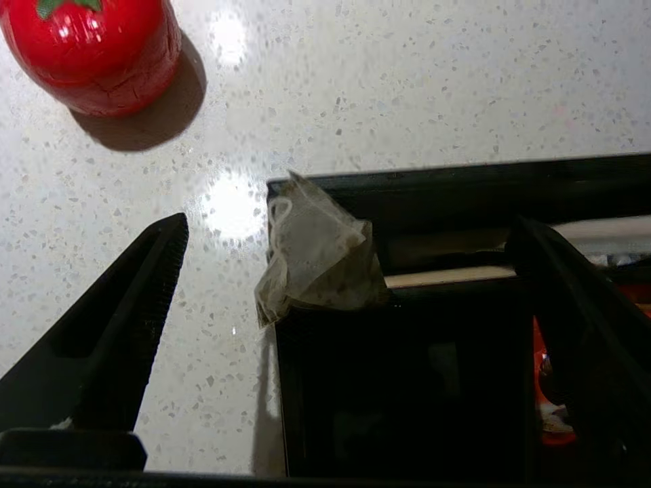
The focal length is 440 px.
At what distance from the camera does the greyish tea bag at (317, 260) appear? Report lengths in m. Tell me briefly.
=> The greyish tea bag at (317, 260) sits 0.115 m from the camera.
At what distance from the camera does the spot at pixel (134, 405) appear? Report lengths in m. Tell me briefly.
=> The spot at pixel (134, 405) sits 0.085 m from the camera.
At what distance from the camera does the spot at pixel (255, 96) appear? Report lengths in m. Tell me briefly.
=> The spot at pixel (255, 96) sits 0.238 m from the camera.
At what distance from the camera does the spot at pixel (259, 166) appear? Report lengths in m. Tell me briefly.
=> The spot at pixel (259, 166) sits 0.232 m from the camera.
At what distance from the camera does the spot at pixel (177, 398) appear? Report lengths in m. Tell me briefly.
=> The spot at pixel (177, 398) sits 0.214 m from the camera.
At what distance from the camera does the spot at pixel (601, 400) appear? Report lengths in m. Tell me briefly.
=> The spot at pixel (601, 400) sits 0.080 m from the camera.
